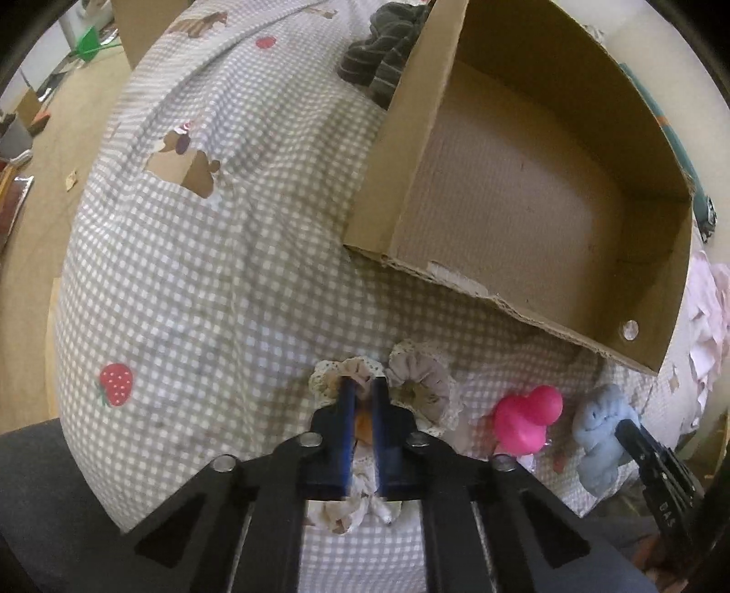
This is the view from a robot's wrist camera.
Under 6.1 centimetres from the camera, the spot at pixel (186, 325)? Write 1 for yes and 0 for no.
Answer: 0
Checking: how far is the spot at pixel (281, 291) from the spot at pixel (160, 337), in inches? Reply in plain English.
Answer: Between the spot at pixel (281, 291) and the spot at pixel (160, 337), the distance is 2.8 inches.
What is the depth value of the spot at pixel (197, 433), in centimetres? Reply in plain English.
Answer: From the viewpoint of this photo, the spot at pixel (197, 433) is 12.0 centimetres away.
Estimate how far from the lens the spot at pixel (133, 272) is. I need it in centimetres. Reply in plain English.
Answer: The spot at pixel (133, 272) lies at roughly 11.8 centimetres from the camera.
